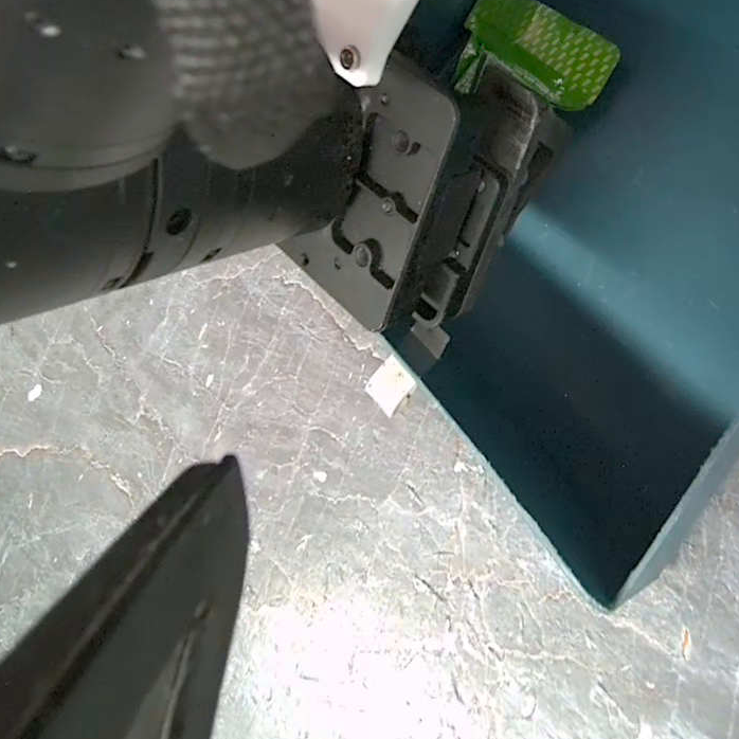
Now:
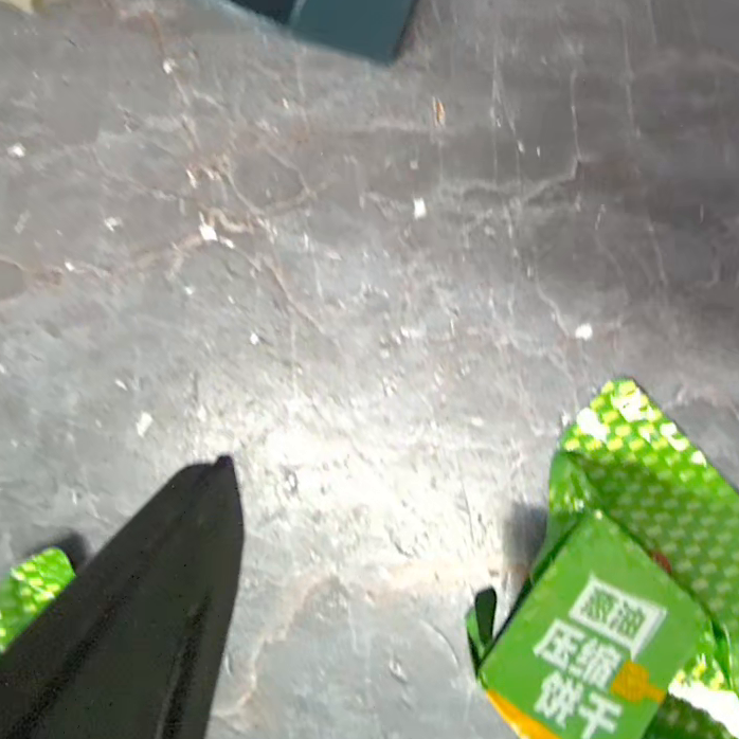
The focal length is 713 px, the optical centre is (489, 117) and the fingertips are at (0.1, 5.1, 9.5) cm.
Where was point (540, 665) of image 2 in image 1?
out of view
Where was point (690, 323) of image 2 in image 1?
out of view
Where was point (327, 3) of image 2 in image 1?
[633, 574]
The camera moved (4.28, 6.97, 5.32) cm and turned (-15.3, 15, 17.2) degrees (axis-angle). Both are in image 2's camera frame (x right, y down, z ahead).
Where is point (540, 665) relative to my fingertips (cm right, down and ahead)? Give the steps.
Match in image 1: out of view, so can't triangulate
Depth ~ 14.8 cm
Right of the camera ~ 1.1 cm
Down from the camera ~ 10.6 cm
From the fingertips = (right, down, depth) - fingertips = (1.1, 10.6, 14.8) - (0.1, 5.1, 9.5) = (1.0, 5.5, 5.3) cm
Between the fingers? no
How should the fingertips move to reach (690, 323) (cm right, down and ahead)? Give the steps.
Match in image 1: out of view, so can't triangulate
Depth ~ 17.7 cm
Right of the camera ~ 5.0 cm
Down from the camera ~ 4.8 cm
From the fingertips = (right, down, depth) - fingertips = (5.0, 4.8, 17.7) - (0.1, 5.1, 9.5) = (4.9, -0.3, 8.2) cm
Between the fingers? no
